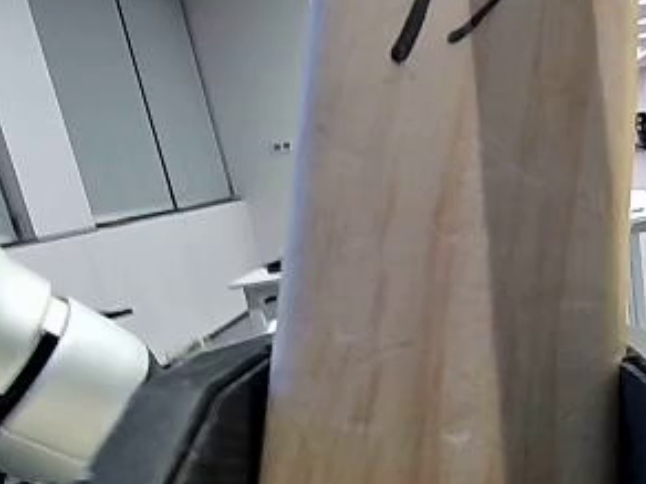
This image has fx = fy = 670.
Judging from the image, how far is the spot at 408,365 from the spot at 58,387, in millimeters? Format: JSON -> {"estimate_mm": 249}
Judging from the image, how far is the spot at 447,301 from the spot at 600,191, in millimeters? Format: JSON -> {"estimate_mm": 23}
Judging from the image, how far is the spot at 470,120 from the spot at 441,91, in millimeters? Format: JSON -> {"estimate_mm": 5}
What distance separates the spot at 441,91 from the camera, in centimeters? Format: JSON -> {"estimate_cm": 8.4}
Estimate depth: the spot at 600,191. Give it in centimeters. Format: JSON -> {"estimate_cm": 7.9}
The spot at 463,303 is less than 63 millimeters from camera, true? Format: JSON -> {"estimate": false}
